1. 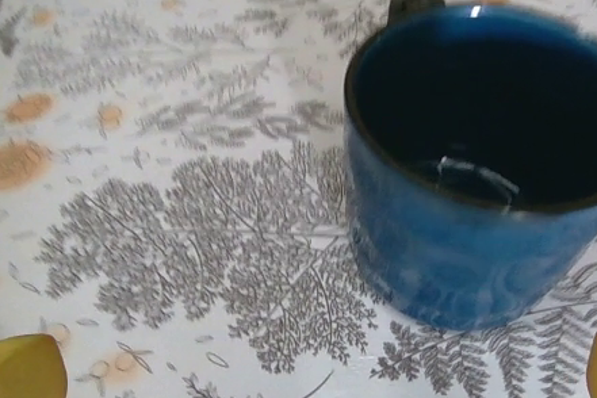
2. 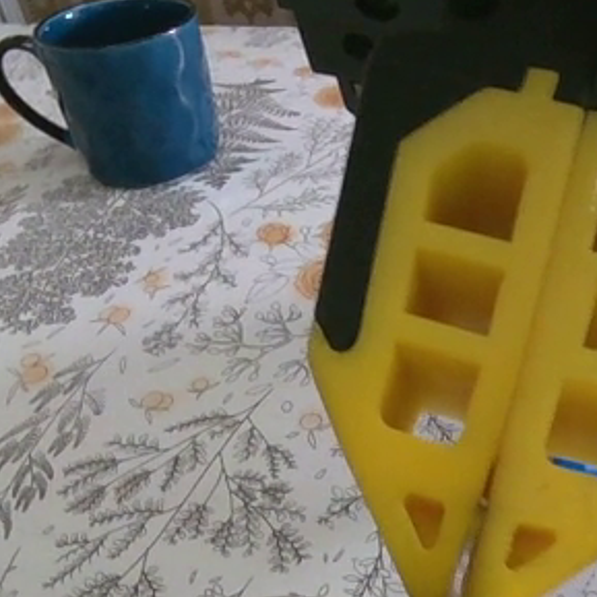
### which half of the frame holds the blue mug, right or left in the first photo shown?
right

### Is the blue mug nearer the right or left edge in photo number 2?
left

